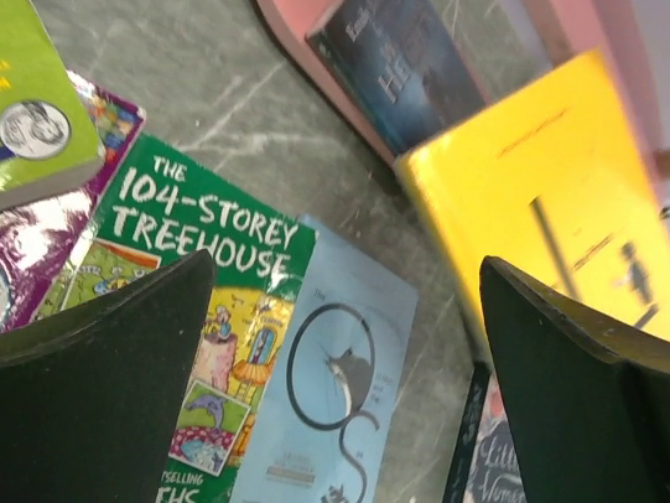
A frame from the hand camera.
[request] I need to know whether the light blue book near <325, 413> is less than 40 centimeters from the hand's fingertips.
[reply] Yep.
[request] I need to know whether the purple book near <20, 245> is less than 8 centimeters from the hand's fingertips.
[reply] Nope.
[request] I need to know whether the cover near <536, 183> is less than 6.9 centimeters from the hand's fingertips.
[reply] Nope.
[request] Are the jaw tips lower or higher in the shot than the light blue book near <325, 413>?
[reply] Higher.
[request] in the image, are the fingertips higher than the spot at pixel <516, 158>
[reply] Nope.
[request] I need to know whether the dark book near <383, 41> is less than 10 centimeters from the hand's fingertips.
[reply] Nope.
